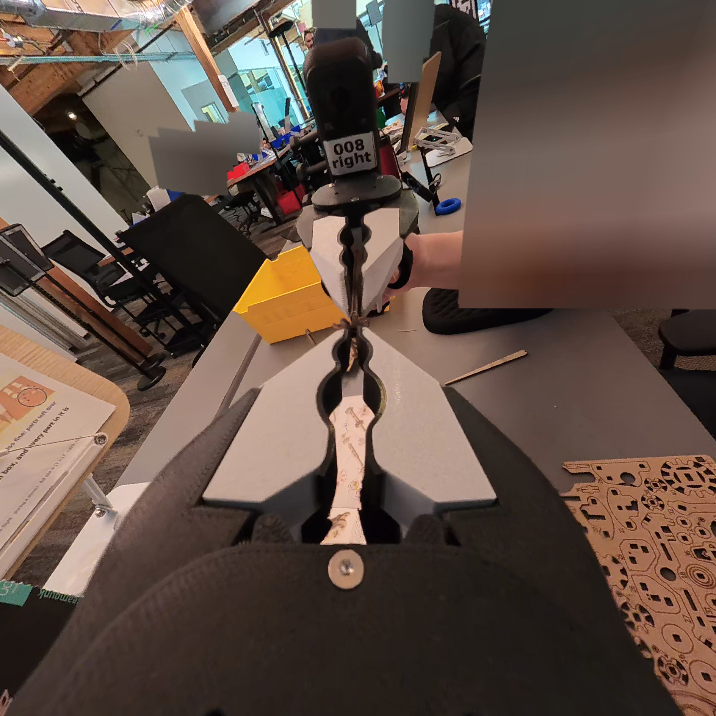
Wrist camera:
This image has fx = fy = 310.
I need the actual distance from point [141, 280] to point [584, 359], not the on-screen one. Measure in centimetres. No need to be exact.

216

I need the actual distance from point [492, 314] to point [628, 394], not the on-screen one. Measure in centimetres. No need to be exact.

17

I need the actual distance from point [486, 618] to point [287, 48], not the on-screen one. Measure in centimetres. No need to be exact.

674

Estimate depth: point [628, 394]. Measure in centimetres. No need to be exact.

30

